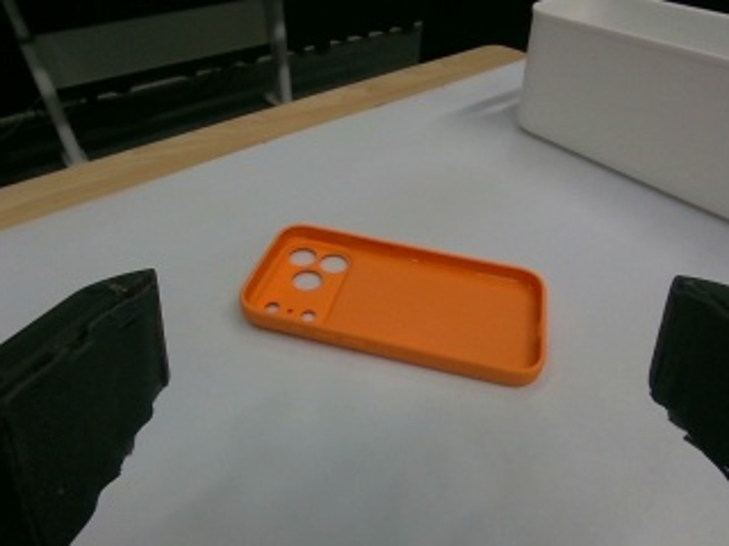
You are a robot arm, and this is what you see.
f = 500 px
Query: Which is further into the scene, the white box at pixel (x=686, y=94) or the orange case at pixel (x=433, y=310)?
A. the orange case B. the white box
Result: B
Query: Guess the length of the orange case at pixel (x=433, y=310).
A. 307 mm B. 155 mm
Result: B
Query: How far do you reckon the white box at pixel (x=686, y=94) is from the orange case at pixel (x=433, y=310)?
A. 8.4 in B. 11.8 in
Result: A
